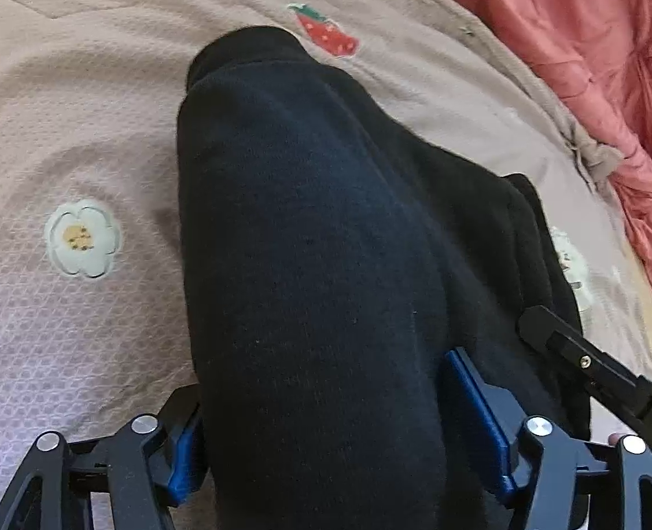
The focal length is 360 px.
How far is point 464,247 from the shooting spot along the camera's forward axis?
0.142 m

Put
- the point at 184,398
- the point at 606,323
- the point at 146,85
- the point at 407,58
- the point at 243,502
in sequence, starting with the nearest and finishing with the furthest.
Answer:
1. the point at 243,502
2. the point at 184,398
3. the point at 146,85
4. the point at 407,58
5. the point at 606,323

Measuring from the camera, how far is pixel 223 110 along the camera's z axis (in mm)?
105

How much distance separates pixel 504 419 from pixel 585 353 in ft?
0.271

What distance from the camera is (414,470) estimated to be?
0.075 meters

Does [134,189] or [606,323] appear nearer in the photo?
[134,189]

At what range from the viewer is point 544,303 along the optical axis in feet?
0.488

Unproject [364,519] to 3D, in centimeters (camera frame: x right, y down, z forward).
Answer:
(0.8, 5.7, 6.5)

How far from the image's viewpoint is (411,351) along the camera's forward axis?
3.59 inches

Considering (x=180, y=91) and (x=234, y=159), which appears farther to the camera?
(x=180, y=91)

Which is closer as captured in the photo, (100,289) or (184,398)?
(184,398)

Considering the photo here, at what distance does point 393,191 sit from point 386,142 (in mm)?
31

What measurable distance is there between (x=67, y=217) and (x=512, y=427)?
0.166 m

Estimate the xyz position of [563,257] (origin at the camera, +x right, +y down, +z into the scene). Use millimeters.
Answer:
(230, -8, 290)

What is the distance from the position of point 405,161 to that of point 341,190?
0.058m

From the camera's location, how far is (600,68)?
1.490 ft

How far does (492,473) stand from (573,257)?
32.0 cm

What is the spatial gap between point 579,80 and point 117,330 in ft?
2.079

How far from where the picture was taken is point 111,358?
108mm

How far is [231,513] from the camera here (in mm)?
69

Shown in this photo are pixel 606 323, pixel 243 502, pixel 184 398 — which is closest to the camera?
pixel 243 502

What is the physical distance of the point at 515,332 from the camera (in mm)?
140

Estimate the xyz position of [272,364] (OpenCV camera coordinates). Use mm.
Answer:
(-12, 22, 75)
